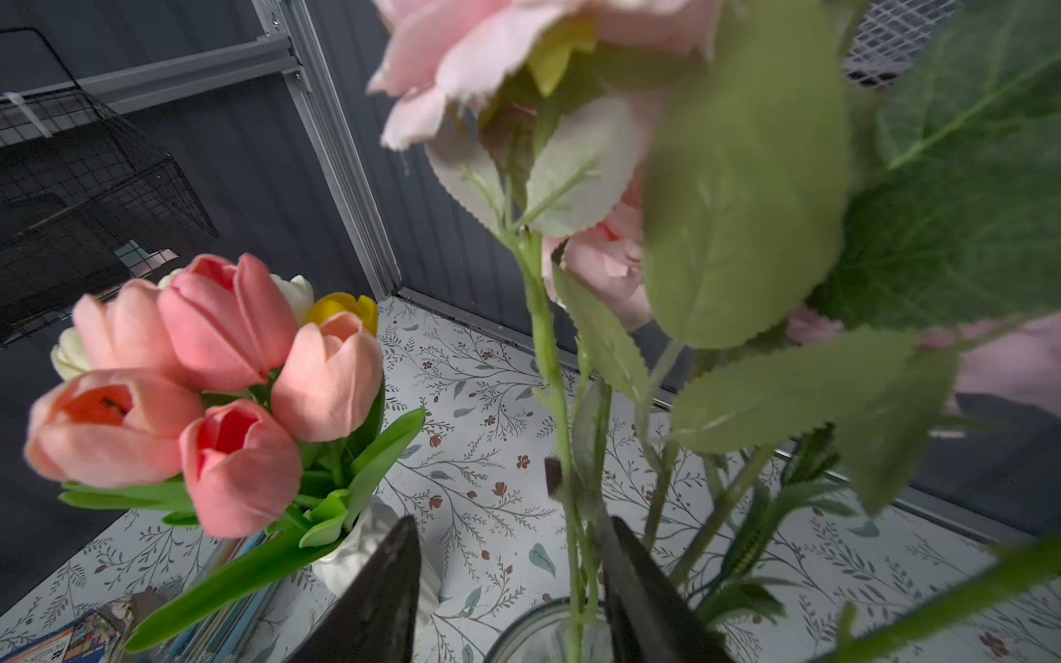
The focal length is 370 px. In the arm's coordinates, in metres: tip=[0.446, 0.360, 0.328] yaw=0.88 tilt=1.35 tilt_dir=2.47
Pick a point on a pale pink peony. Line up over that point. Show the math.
Pale pink peony: pixel (458, 45)
Where the gripper would land: (540, 647)
Error right in the picture ≈ 0.000 m
Error up in the picture ≈ 0.031 m
Picture right, in the arm's axes = (cos(yaw), sin(yaw)) = (cos(0.88), sin(0.88)) = (0.637, 0.771)
Picture up, in the arm's axes = (-sin(yaw), cos(yaw)) = (-0.771, 0.637)
Move = error right × picture right + error up × picture up = 0.000 × (0.637, 0.771) + 0.031 × (-0.771, 0.637) = (-0.024, 0.020) m
Goal = tip + move = (0.446, 0.360) + (-0.024, 0.020) = (0.422, 0.380) m
Distance to move = √((-0.024)² + 0.020²) = 0.031 m
Lined up to begin with (within 0.02 m)? 0.031 ≥ 0.02, so no
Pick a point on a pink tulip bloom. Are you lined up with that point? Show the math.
Pink tulip bloom: pixel (108, 422)
Where the gripper would land: (540, 647)
Error right in the picture ≈ -0.113 m
Error up in the picture ≈ 0.022 m
Picture right, in the arm's axes = (cos(yaw), sin(yaw)) = (cos(0.88), sin(0.88)) = (0.637, 0.771)
Picture up, in the arm's axes = (-sin(yaw), cos(yaw)) = (-0.771, 0.637)
Move = error right × picture right + error up × picture up = -0.113 × (0.637, 0.771) + 0.022 × (-0.771, 0.637) = (-0.089, -0.073) m
Goal = tip + move = (0.446, 0.360) + (-0.089, -0.073) = (0.357, 0.287) m
Distance to move = √((-0.089)² + (-0.073)²) = 0.115 m
Lined up (within 0.02 m)? 0.115 ≥ 0.02, so no
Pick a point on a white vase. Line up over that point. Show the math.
White vase: pixel (340, 564)
Where the gripper would land: (540, 647)
Error right in the picture ≈ -0.128 m
Error up in the picture ≈ 0.050 m
Picture right, in the arm's axes = (cos(yaw), sin(yaw)) = (cos(0.88), sin(0.88)) = (0.637, 0.771)
Picture up, in the arm's axes = (-sin(yaw), cos(yaw)) = (-0.771, 0.637)
Move = error right × picture right + error up × picture up = -0.128 × (0.637, 0.771) + 0.050 × (-0.771, 0.637) = (-0.120, -0.067) m
Goal = tip + move = (0.446, 0.360) + (-0.120, -0.067) = (0.326, 0.293) m
Distance to move = √((-0.120)² + (-0.067)²) = 0.137 m
Lined up to begin with (within 0.02 m)? 0.137 ≥ 0.02, so no
